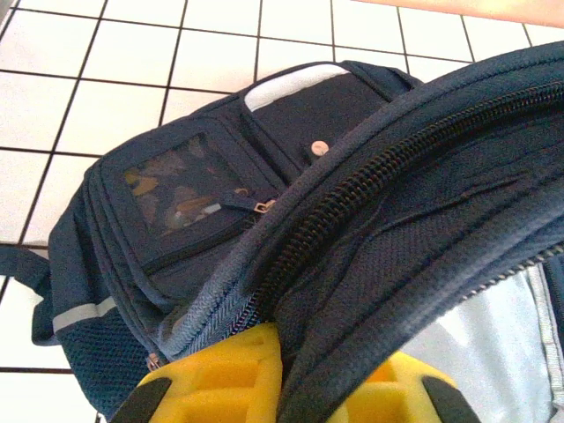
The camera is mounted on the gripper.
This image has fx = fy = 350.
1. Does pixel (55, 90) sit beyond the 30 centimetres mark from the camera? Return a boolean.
True
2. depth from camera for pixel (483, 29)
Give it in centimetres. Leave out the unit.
51
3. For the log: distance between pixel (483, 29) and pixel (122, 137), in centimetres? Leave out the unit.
52
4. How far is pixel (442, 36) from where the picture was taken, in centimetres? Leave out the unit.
49
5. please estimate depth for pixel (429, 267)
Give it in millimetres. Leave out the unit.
61
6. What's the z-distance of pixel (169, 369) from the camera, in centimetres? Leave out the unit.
7
